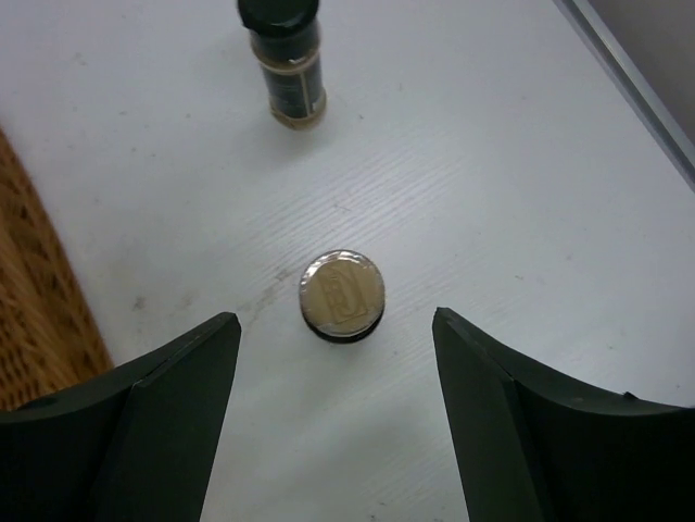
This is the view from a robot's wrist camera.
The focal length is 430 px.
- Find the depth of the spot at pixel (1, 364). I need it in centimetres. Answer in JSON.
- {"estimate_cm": 27.0}
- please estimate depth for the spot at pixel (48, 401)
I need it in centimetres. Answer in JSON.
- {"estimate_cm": 7.6}
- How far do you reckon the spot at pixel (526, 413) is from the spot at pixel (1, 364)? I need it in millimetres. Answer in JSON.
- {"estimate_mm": 323}
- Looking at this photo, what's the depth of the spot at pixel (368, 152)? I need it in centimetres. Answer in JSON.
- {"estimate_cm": 30.4}
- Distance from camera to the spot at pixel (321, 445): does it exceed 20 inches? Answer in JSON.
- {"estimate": false}
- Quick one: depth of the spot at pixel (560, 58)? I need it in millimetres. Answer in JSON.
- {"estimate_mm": 318}
